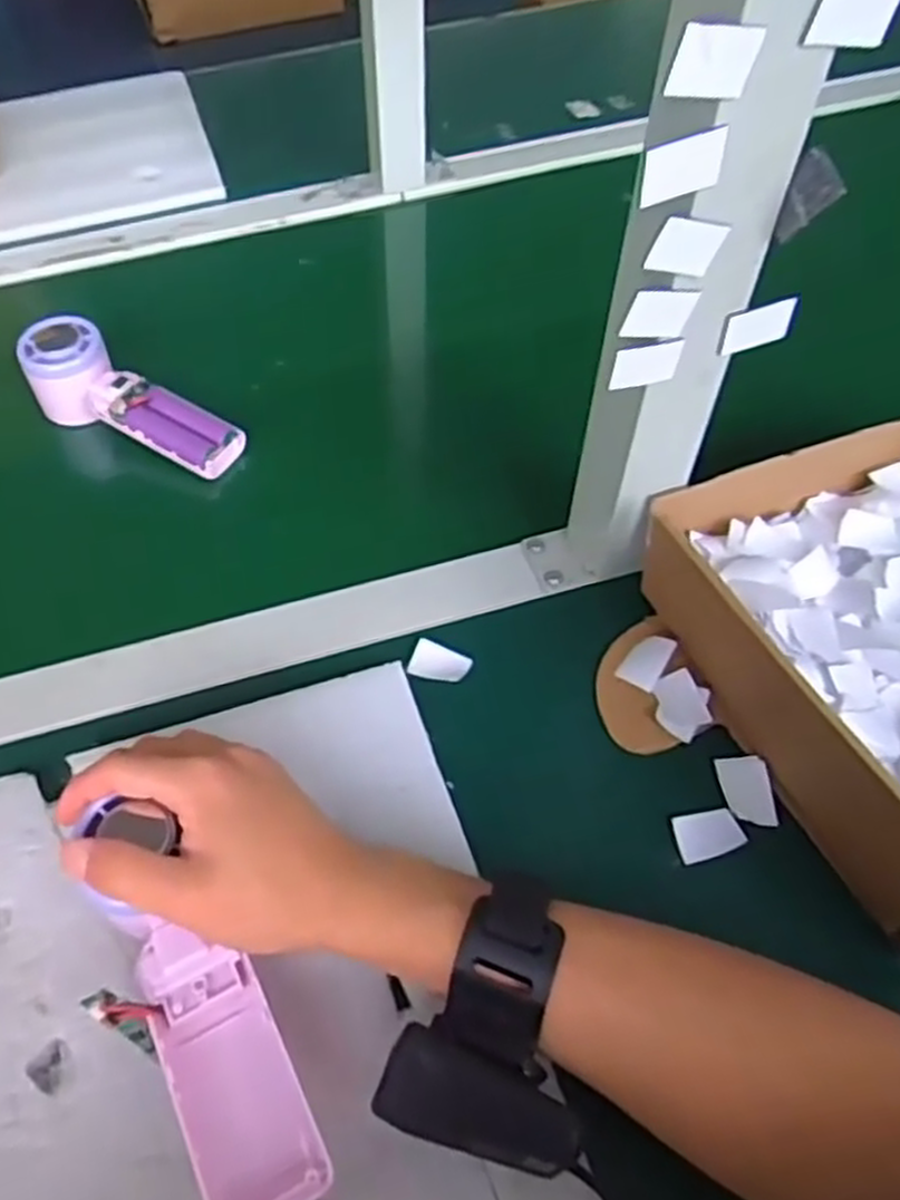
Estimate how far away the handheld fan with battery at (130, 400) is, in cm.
57.3
